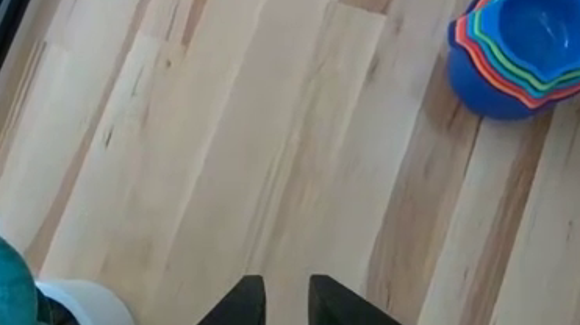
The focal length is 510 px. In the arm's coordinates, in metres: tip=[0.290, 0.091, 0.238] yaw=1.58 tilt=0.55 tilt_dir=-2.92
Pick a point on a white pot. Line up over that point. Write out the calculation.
White pot: at (100, 311)
Going straight down, the gripper lands at: (307, 307)
Gap right in the picture ≈ -0.131 m
Gap up in the picture ≈ -0.002 m
Picture right, in the arm's axes = (cos(yaw), sin(yaw)) = (cos(1.58), sin(1.58)) = (-0.009, 1.000)
Picture up, in the arm's axes = (-sin(yaw), cos(yaw)) = (-1.000, -0.009)
Move = gap right × picture right + gap up × picture up = -0.131 × (-0.009, 1.000) + (-0.002) × (-1.000, -0.009) = (0.003, -0.131) m
New position = tip + move = (0.290, 0.091) + (0.003, -0.131) = (0.293, -0.040) m
Length of the move = √(0.003² + (-0.131)²) = 0.131 m
Lined up to begin with (within 0.02 m)? 0.131 ≥ 0.02, so no
